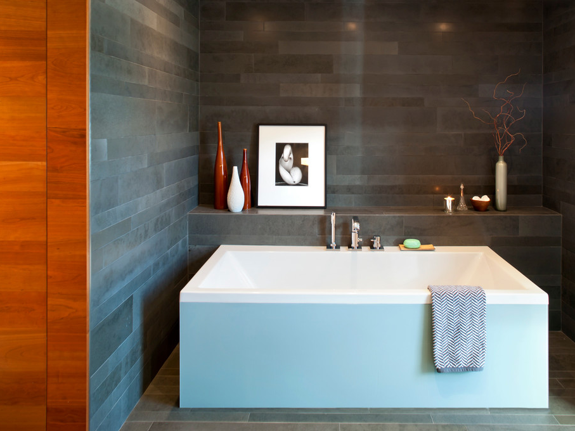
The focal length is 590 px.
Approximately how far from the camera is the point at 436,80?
171 inches

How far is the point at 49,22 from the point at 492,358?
100 inches

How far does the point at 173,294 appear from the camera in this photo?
12.5 feet

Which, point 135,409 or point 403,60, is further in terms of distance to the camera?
point 403,60

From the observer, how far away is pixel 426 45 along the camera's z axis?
14.2ft

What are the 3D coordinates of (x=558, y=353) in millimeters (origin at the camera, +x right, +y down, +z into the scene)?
(1735, 882, 3762)

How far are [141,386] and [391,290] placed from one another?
4.72 ft

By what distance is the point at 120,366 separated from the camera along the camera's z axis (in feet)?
9.32

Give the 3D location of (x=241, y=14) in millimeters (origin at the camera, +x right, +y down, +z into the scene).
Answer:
(-339, -1488, 4354)

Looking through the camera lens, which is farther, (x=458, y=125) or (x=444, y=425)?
(x=458, y=125)

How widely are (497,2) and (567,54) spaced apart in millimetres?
710

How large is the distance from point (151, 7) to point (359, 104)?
68.6 inches

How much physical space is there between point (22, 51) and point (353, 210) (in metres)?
2.54

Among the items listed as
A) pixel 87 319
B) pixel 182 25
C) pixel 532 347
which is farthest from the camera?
pixel 182 25

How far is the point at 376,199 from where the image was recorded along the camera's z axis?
4452mm

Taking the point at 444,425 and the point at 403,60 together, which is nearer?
the point at 444,425

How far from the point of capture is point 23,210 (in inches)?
94.9

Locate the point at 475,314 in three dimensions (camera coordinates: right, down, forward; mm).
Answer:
(933, 493, 2923)

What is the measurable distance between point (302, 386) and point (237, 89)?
2.35 metres

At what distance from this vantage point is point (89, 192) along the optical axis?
2407mm

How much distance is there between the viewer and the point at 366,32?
4338mm

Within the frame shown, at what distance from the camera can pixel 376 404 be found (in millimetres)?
2974

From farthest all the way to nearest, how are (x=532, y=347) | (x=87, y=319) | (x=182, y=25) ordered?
(x=182, y=25) > (x=532, y=347) > (x=87, y=319)
